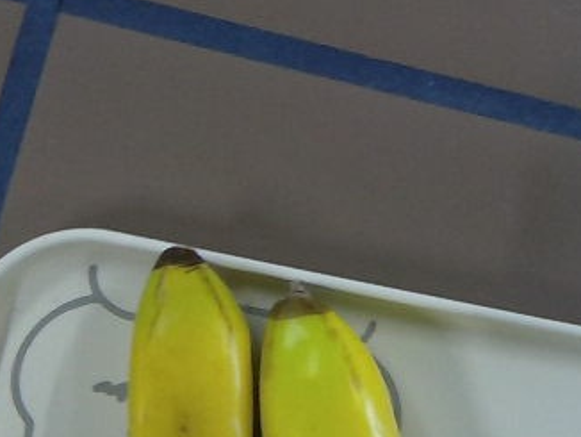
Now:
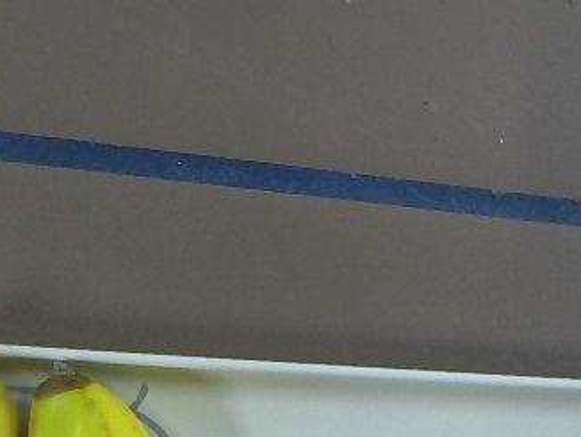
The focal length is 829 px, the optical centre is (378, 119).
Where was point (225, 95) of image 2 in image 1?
[486, 15]
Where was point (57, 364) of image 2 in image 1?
[294, 285]
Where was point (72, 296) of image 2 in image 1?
[305, 214]
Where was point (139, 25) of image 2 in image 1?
out of view
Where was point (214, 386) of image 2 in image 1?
[444, 331]
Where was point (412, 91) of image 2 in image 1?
out of view
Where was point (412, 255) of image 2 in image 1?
out of view
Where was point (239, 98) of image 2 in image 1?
[500, 20]
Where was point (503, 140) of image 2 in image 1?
out of view
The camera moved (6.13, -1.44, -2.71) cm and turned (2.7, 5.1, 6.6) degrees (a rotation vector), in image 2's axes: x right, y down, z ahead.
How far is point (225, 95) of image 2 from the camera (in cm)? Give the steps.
In image 1: (486, 15)
Lens distortion: small
With the camera's turn undone = (486, 15) rotated by (-2.7, -5.1, -6.6) degrees = (401, 48)
Disparity in x = 401 - 225 = 176 px
Pixels from centre = 401 - 378 = 23 px
Depth = (focal length · move right - pixels from centre · move ahead) / disparity = (829 · 6.13 - 23 · (-2.71)) / 176 = (5081.77 - (-62.33)) / 176 = 5144.1 / 176 = 29.2 cm
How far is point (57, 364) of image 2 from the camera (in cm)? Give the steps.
In image 1: (294, 285)
Lens distortion: small
With the camera's turn undone = (294, 285) rotated by (-2.7, -5.1, -6.6) degrees = (240, 341)
Disparity in x = 240 - 57 = 183 px
Pixels from centre = 240 - 378 = -138 px
Depth = (focal length · move right - pixels from centre · move ahead) / disparity = (829 · 6.13 - (-138) · (-2.71)) / 183 = (5081.77 - 373.98) / 183 = 4707.79 / 183 = 25.7 cm
